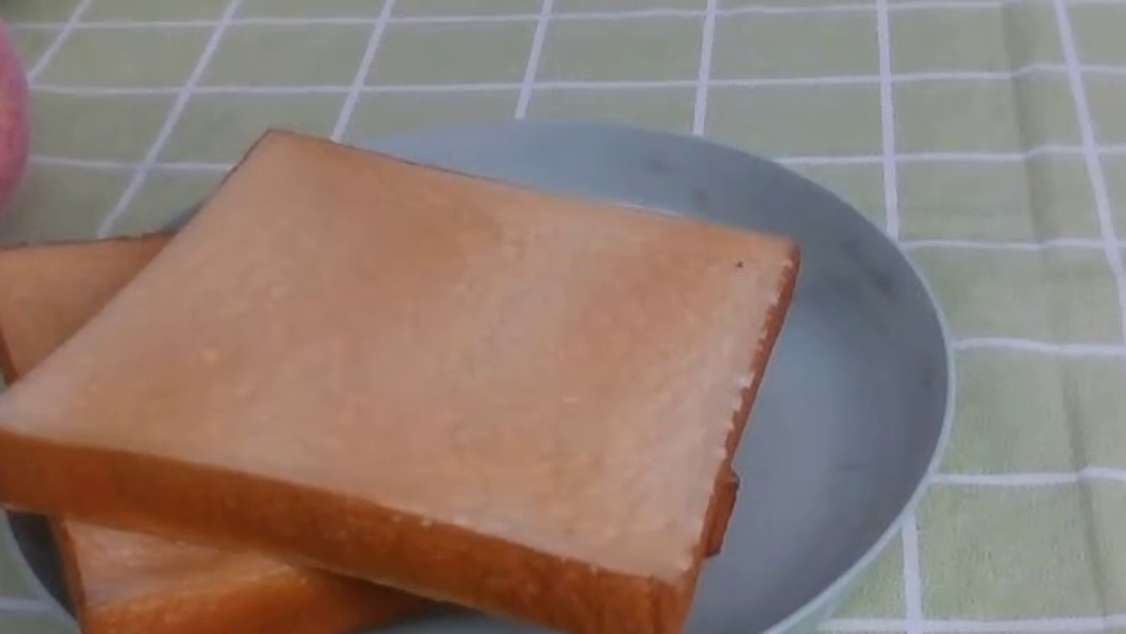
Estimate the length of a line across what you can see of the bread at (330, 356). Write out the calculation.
Physical size: about 11.5 cm
Endpoints: (107, 303), (733, 452)
Size in pixels = sqrt((733 - 107)^2 + (452 - 303)^2) = 643 px
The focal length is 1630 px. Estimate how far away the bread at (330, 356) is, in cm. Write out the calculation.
Depth = focal length * physical size / size in pixels = 1630 * 11.5 / 643 = 29.2 cm
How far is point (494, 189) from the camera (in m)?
0.335
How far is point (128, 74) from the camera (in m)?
0.471
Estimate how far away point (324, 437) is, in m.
0.271
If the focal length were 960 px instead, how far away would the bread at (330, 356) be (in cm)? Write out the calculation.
Depth = focal length * physical size / size in pixels = 960 * 11.5 / 643 = 17.2 cm
